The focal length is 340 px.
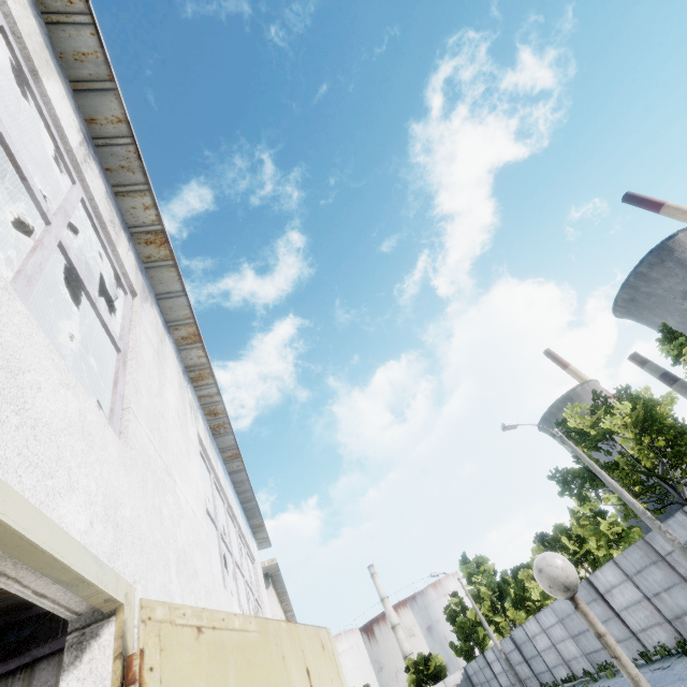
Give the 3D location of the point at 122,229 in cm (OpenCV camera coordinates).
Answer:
(-252, -131, 393)

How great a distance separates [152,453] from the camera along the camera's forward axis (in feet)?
9.36

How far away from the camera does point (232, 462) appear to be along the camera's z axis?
770cm

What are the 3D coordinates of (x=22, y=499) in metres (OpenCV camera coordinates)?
(-1.10, 0.53, 1.18)

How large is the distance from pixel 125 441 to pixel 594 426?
24.6 m

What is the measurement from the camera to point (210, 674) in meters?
1.84

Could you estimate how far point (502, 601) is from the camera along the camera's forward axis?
33.8 m

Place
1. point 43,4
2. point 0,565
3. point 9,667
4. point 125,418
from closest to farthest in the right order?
point 0,565
point 125,418
point 43,4
point 9,667

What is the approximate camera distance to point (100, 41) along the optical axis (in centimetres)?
321

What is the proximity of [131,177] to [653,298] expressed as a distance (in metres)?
105

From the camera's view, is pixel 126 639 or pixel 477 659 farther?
pixel 477 659

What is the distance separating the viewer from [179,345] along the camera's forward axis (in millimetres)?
5457

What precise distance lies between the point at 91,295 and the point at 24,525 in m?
1.93

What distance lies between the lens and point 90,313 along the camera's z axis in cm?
266

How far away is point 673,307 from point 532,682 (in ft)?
270

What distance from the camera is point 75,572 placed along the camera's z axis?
137 cm

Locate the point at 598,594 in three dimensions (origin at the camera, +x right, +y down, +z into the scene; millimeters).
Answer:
(14473, 14229, 19500)

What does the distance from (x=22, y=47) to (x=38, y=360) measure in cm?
253

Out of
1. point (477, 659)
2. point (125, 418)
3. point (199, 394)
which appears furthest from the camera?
point (477, 659)

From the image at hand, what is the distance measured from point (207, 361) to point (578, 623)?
1142 inches

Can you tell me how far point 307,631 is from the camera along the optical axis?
3107 mm

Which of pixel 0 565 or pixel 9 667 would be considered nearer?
pixel 0 565

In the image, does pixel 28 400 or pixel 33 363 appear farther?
pixel 33 363
